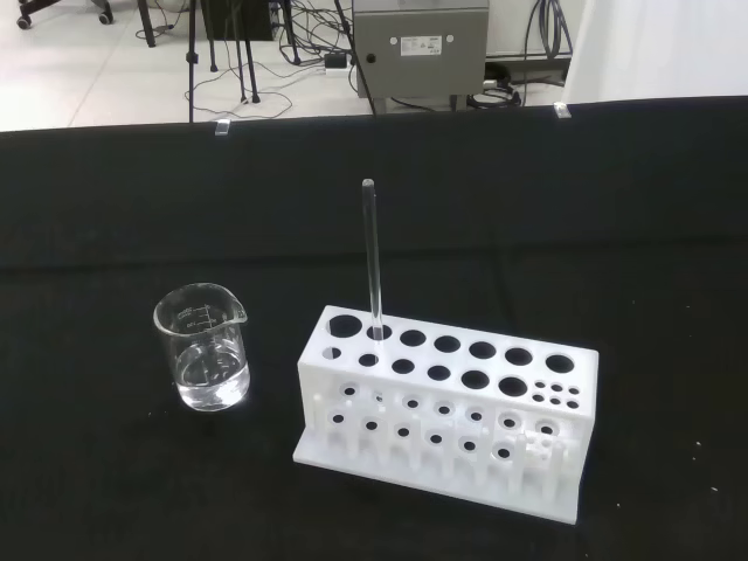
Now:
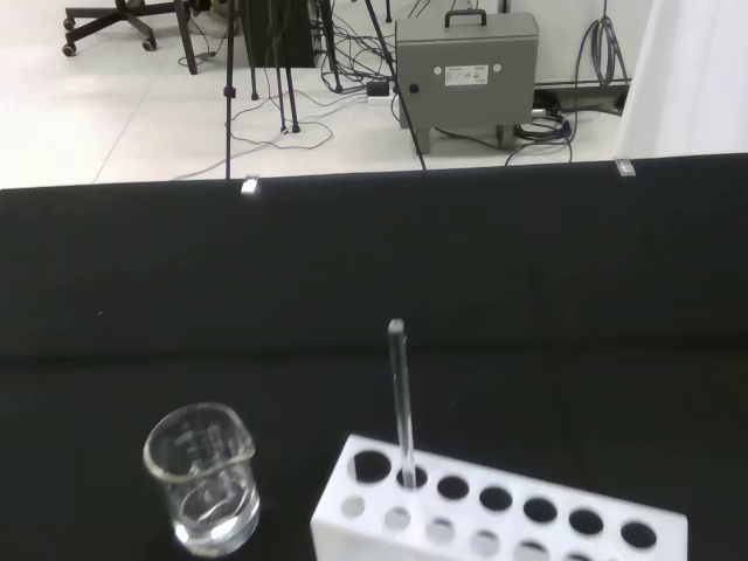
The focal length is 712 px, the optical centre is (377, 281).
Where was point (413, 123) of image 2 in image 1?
[370, 91]
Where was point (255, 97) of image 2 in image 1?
[214, 69]
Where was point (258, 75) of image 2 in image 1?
[217, 47]
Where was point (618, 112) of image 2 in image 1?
[564, 80]
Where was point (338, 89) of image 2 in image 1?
[296, 61]
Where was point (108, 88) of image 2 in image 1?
[65, 60]
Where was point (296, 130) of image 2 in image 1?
[256, 100]
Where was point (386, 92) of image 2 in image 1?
[343, 65]
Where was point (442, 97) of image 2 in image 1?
[398, 67]
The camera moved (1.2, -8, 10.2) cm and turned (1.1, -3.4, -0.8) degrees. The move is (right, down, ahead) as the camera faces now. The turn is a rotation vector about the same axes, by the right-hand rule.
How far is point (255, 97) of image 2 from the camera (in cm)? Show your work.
Match in image 1: (214, 69)
Lens distortion: small
Without the rotation = (214, 69) rotated by (-1.1, 3.4, 0.8) degrees = (262, 84)
Shift in y = 84 - 97 = -13 px
Pixels from centre = 84 - 281 = -197 px
Depth = (focal length * move down - pixels from centre * move ahead) / shift = (712 * (-8) - (-197) * 10.2) / (-13) = (-5696 - (-2009.4)) / (-13) = -3686.6 / (-13) = 283.6 cm
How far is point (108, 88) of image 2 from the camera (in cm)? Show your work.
Match in image 1: (65, 60)
Lens distortion: small
Without the rotation = (65, 60) rotated by (-1.1, 3.4, 0.8) degrees = (119, 76)
Shift in y = 76 - 88 = -12 px
Pixels from centre = 76 - 281 = -205 px
Depth = (focal length * move down - pixels from centre * move ahead) / shift = (712 * (-8) - (-205) * 10.2) / (-12) = (-5696 - (-2091)) / (-12) = -3605 / (-12) = 300.4 cm
